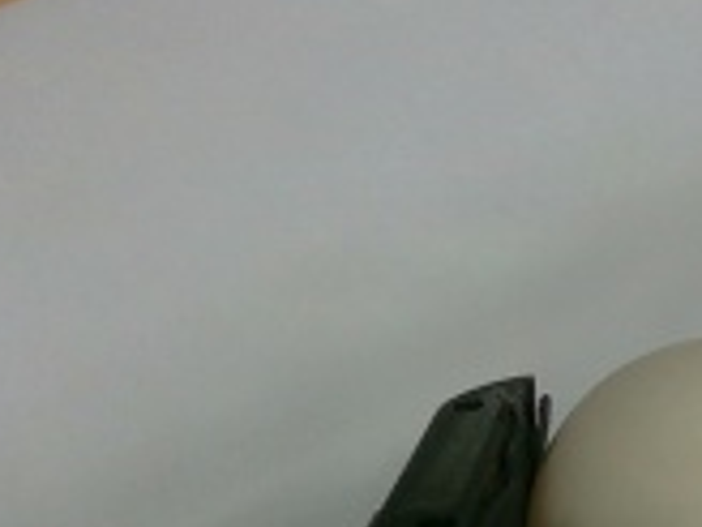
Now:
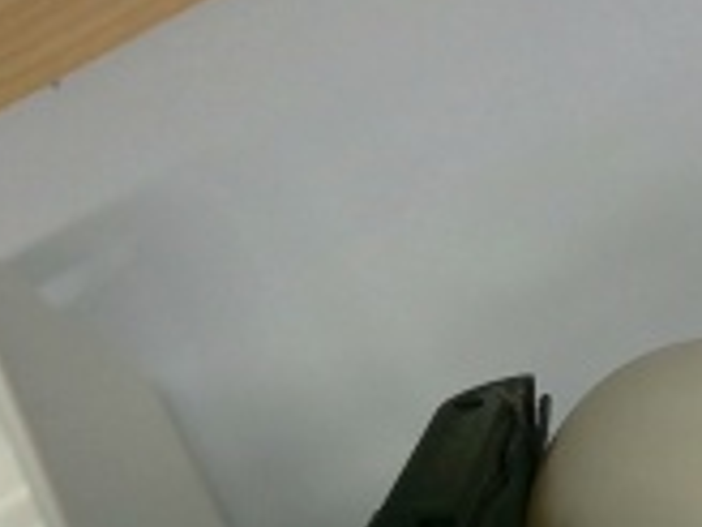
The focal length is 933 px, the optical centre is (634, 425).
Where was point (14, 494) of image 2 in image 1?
out of view
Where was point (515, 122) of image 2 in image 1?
[251, 243]
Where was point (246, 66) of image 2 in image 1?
out of view
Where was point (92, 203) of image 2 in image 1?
out of view
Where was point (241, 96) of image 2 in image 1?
out of view
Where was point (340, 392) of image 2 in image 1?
out of view
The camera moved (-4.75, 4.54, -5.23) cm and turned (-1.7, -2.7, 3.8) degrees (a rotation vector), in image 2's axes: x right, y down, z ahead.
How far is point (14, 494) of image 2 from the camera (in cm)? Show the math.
Same point in image 1: out of view, so can't triangulate
Depth by eye ≈ 24.0 cm
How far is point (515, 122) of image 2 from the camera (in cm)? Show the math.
Same point in image 1: (251, 243)
Lens distortion: small
Corrected for the turn = (251, 243) rotated by (1.7, 2.7, -3.8) degrees = (287, 242)
Shift in x = 287 - 515 = -228 px
Pixels from centre = 287 - 634 = -347 px
Depth = (focal length × move right - pixels from centre × move ahead) / shift = (933 × (-4.75) - (-347) × (-5.23)) / (-228) = (-4431.75 - 1814.81) / (-228) = -6246.56 / (-228) = 27.4 cm
